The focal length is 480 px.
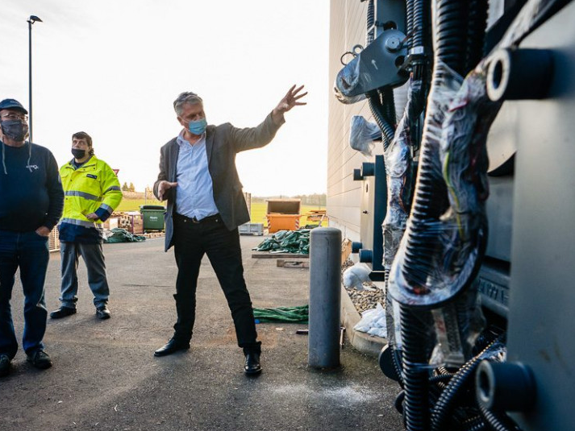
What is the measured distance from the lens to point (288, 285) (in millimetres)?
7514

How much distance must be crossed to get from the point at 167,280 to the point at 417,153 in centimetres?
690

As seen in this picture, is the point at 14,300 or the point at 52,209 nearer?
the point at 52,209

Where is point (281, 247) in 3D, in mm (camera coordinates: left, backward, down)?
(204, -13185, 902)

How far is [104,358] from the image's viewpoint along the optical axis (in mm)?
3784

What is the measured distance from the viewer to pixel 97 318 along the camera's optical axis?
5.12m

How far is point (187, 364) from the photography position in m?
3.67

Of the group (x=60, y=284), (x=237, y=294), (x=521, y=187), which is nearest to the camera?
(x=521, y=187)

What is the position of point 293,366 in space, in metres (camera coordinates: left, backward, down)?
(-0.04, -3.69, 1.18)

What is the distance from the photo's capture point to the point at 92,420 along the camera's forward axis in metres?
2.67

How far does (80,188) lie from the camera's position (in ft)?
17.8

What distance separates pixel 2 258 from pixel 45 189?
24.8 inches

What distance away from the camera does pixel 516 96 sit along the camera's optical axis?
2.43 ft

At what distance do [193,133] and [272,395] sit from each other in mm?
2064

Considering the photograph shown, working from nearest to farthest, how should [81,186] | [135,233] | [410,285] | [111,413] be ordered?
1. [410,285]
2. [111,413]
3. [81,186]
4. [135,233]

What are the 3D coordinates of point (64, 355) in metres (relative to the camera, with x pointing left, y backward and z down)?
(1.87, -3.84, 1.18)

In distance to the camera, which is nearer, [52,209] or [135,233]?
[52,209]

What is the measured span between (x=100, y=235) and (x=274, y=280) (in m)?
3.23

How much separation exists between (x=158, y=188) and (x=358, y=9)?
22.0ft

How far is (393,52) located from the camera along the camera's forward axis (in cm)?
188

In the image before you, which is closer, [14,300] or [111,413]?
[111,413]

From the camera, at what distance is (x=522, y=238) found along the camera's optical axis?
81 centimetres

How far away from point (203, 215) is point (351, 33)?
7.95m
